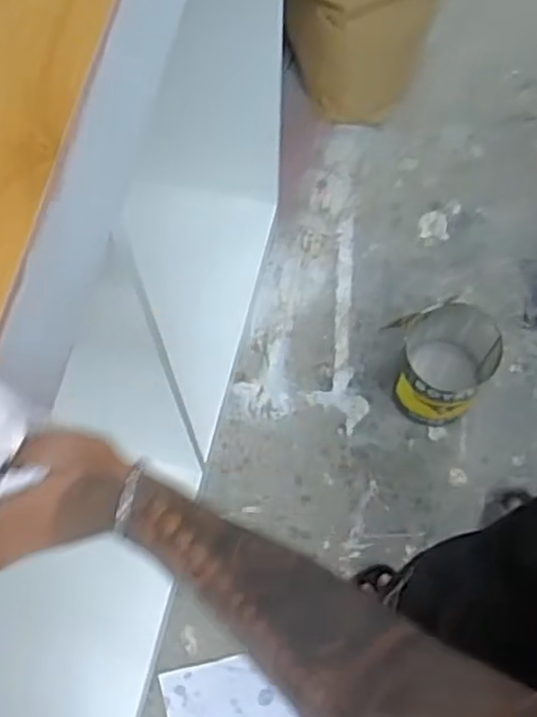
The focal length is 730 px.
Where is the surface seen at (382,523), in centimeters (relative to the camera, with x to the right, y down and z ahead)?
(21.7, 32.0, 136.5)

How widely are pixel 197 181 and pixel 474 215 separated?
58.4 centimetres

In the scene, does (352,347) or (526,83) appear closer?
(352,347)

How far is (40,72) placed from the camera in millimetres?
576

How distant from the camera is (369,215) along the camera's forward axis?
1.581 metres

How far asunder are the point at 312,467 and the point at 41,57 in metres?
0.973

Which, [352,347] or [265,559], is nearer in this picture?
[265,559]

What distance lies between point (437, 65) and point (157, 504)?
4.869 feet

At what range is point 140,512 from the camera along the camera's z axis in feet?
1.547

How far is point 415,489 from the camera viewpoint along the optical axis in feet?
4.532

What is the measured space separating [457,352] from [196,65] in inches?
27.08

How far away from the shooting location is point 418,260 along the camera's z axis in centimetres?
157.1

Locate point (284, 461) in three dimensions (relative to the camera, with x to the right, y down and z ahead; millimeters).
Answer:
(30, 209, 1425)

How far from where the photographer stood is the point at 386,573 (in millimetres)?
1324

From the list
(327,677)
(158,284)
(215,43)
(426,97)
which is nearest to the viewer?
(327,677)

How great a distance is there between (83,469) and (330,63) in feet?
4.433

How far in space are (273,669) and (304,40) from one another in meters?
1.451

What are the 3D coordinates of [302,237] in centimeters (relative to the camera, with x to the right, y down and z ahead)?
(6.7, -23.7, 160.4)

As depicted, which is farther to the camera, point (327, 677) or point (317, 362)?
point (317, 362)

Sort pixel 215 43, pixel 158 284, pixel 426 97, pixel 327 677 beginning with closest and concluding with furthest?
pixel 327 677 → pixel 215 43 → pixel 158 284 → pixel 426 97

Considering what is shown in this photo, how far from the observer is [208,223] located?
59.89 inches

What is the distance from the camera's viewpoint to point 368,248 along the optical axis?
61.18 inches

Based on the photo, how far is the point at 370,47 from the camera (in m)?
1.587
